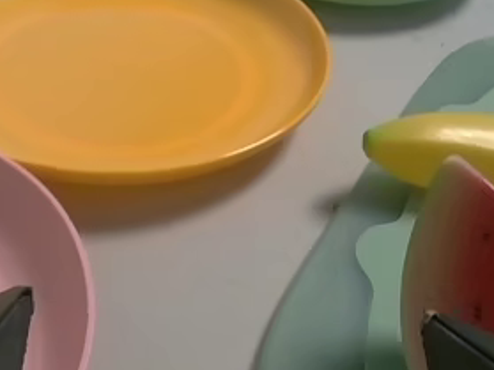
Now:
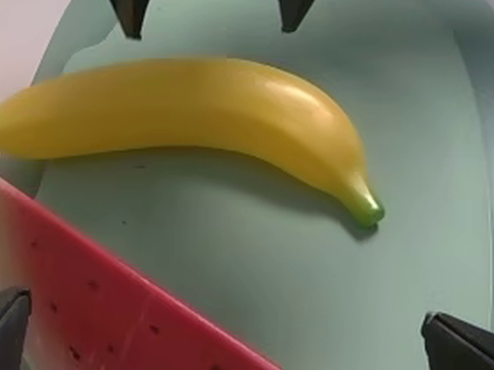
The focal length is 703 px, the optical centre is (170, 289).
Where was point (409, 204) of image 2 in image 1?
out of view
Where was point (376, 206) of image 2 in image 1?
out of view
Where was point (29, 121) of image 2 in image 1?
[424, 144]
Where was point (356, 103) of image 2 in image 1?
out of view
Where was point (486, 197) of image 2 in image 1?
out of view
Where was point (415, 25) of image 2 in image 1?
out of view
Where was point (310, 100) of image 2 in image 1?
out of view
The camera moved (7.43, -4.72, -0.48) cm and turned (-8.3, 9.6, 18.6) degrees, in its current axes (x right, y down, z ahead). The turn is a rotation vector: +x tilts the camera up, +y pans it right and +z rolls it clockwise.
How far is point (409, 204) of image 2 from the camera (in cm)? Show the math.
Same point in image 1: out of view, so can't triangulate
Depth ≈ 26.3 cm
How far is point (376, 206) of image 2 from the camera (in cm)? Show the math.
Same point in image 1: out of view, so can't triangulate
Depth ≈ 25.3 cm
